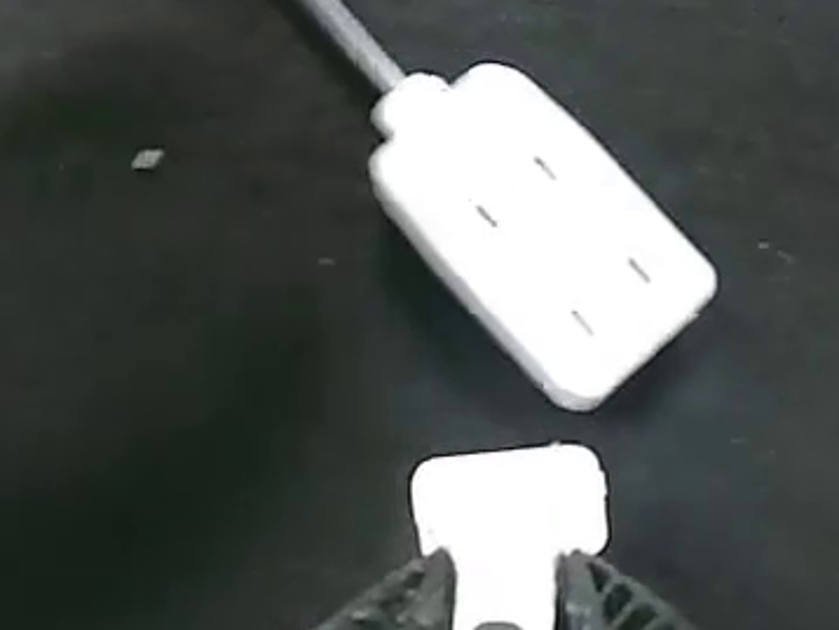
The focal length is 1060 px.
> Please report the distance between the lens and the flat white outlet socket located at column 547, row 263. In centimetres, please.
16.1
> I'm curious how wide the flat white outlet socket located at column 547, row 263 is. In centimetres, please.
3.2
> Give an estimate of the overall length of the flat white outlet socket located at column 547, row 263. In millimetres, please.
59
